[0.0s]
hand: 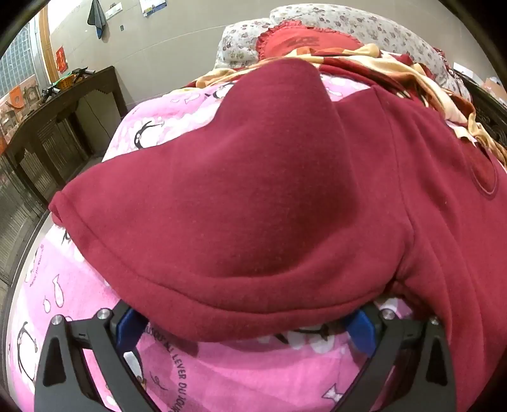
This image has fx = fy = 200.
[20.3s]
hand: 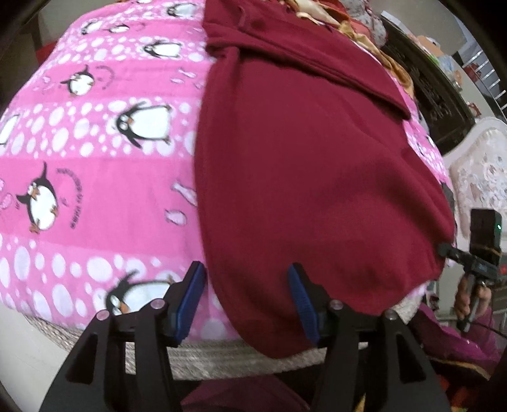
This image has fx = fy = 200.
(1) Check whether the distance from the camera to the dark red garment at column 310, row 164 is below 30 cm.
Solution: Yep
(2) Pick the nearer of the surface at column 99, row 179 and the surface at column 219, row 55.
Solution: The surface at column 99, row 179
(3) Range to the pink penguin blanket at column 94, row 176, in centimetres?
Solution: 11.1 cm
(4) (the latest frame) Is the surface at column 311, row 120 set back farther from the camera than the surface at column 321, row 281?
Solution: Yep
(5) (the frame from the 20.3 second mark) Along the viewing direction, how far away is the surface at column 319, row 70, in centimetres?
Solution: 20.4 cm
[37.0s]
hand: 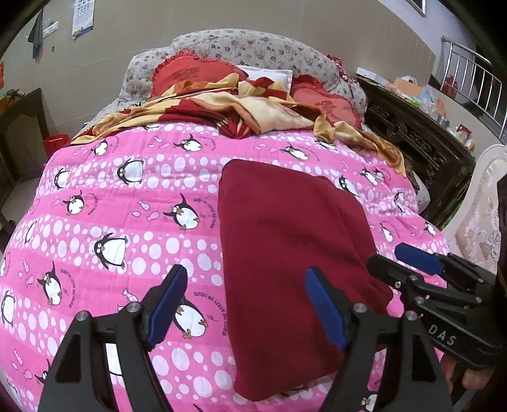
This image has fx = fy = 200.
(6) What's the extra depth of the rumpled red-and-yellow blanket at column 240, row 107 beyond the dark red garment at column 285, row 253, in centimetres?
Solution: 16.4 cm
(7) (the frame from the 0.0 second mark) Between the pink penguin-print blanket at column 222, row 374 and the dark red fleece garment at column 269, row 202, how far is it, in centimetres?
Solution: 8.5 cm
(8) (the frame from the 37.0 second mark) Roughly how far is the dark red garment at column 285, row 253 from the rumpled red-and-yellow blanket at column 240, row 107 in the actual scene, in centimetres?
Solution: 30.4 cm
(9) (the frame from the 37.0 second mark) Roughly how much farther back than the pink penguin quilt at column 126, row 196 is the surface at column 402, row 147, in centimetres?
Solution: 58.8 cm
